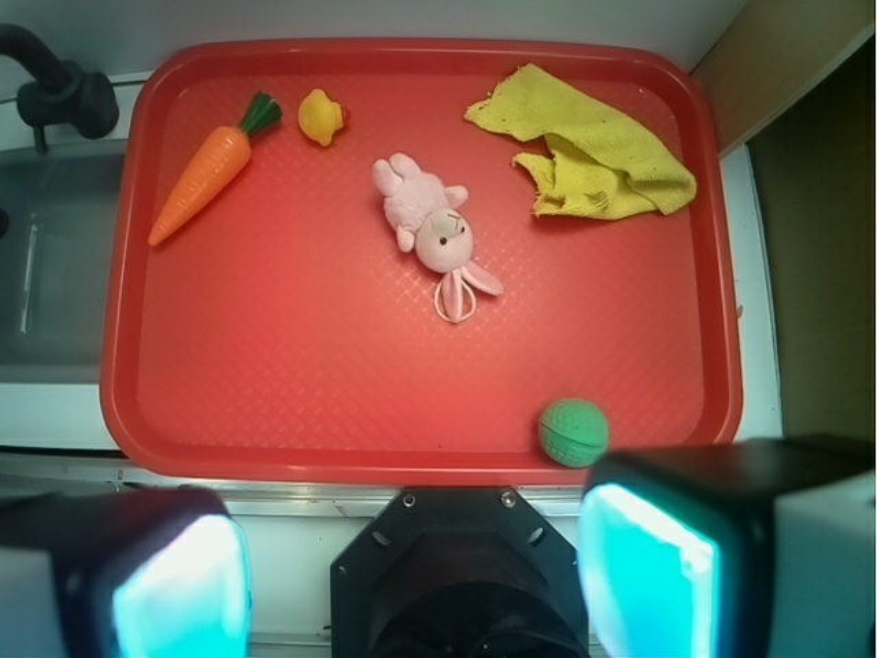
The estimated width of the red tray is 41.4 cm.
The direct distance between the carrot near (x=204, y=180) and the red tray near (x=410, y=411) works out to 20.3 cm.
